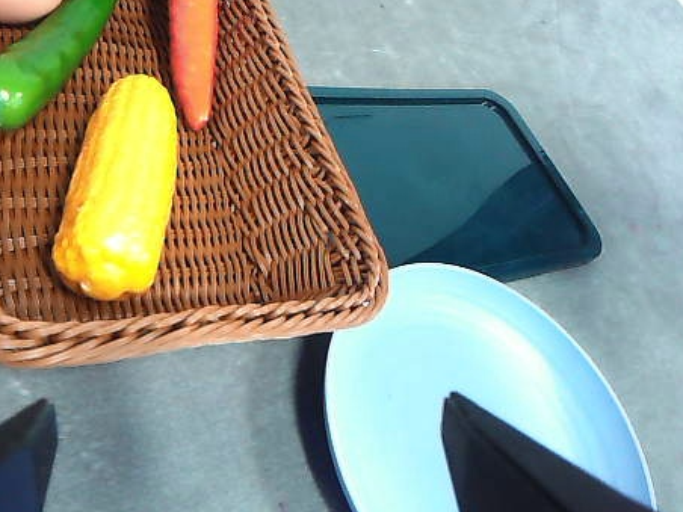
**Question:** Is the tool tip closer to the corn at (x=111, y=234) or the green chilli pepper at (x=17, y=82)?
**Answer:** The corn

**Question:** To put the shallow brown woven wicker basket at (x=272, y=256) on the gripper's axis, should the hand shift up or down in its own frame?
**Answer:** Down

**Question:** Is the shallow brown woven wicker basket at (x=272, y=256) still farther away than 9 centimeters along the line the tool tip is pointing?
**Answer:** Yes

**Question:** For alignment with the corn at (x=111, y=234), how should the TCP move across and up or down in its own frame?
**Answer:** Left: 5.8 centimeters / down: 2.1 centimeters

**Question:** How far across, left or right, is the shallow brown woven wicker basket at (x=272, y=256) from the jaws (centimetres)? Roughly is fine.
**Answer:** Right: 1 centimeter

